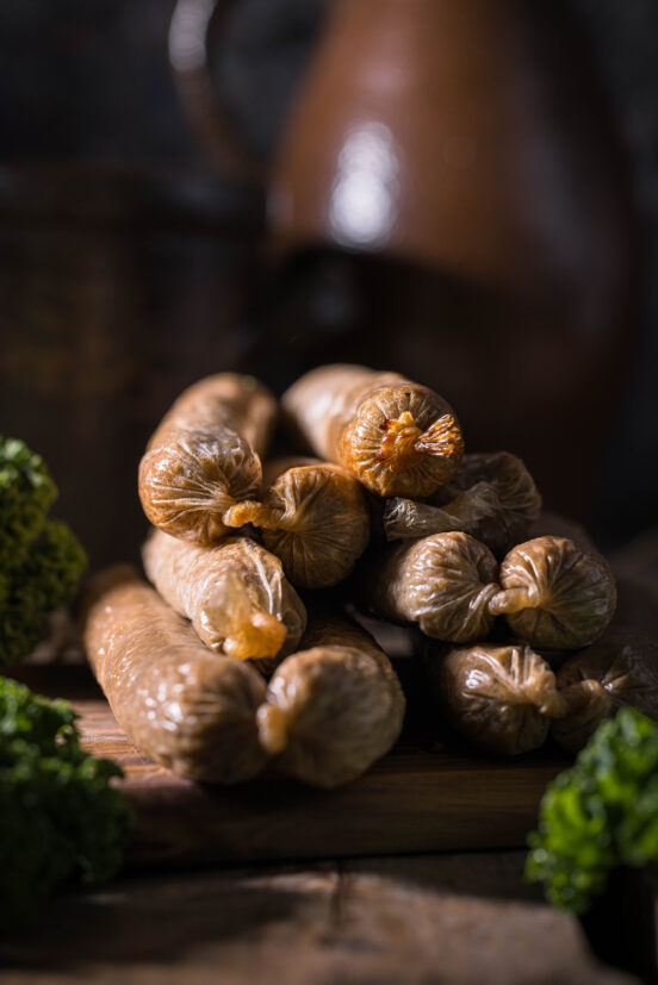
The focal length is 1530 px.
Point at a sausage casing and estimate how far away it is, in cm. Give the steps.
Location: (171, 684)
Edge pixels: (92, 584), (249, 777)
Size in pixels = √((249 − 92)² + (777 − 584)²) = 249 px
Actual size ≈ 5.8 cm
Distance from the camera = focal length × actual size / size in pixels = 1530 × 5.8 / 249 = 35.6 cm
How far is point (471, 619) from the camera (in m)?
0.380
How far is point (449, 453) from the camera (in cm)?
38.7
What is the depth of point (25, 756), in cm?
33.6
